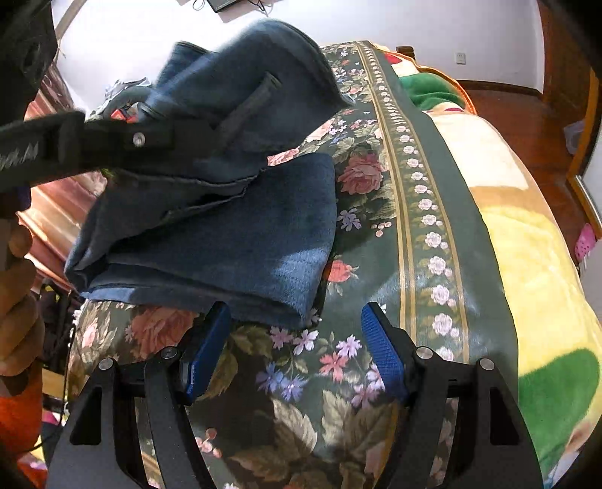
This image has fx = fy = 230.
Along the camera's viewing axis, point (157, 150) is 73 millimeters out.
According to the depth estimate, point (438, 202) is 144 millimeters from the camera.
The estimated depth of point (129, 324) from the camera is 146 millimeters.
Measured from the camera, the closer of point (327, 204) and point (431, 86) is point (327, 204).
